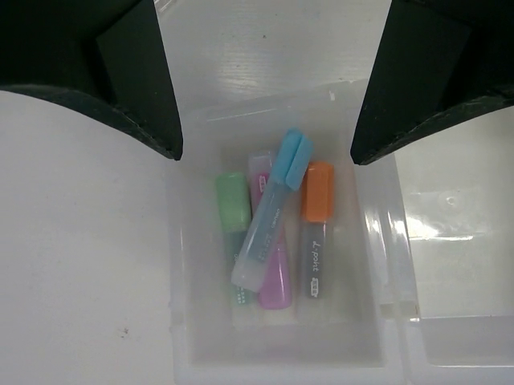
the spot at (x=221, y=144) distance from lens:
26.6 cm
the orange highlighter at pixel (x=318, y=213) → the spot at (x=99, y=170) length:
20.2 cm
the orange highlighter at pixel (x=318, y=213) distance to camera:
22.5 cm
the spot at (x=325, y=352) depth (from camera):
17.1 cm
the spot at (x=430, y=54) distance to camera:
8.5 cm
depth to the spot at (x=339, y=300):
22.6 cm
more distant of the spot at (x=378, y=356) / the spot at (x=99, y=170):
the spot at (x=99, y=170)
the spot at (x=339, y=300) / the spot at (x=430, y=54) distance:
18.4 cm
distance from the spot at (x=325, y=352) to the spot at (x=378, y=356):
3.0 cm
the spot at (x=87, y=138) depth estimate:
29.7 cm
